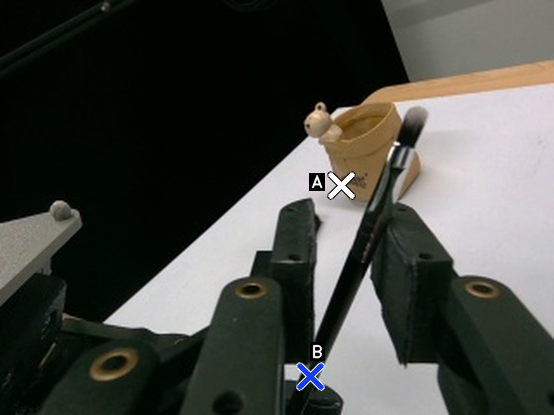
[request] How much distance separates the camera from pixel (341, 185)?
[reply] 378 millimeters
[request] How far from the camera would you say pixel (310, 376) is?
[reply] 102 millimeters
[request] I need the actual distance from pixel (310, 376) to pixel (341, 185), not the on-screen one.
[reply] 290 millimeters
